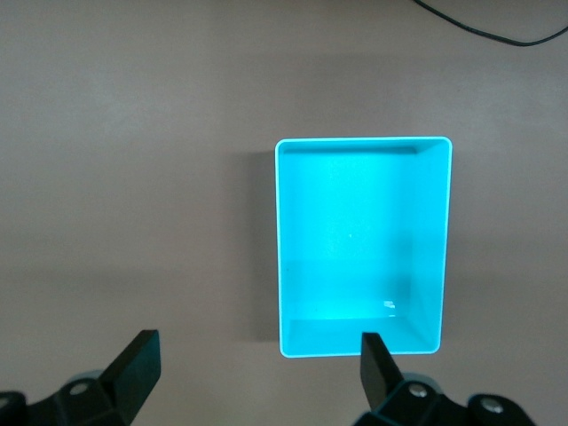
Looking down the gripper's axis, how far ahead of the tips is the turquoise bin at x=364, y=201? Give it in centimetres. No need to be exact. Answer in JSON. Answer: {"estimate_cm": 40}
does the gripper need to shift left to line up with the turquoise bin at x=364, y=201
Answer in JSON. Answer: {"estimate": false}
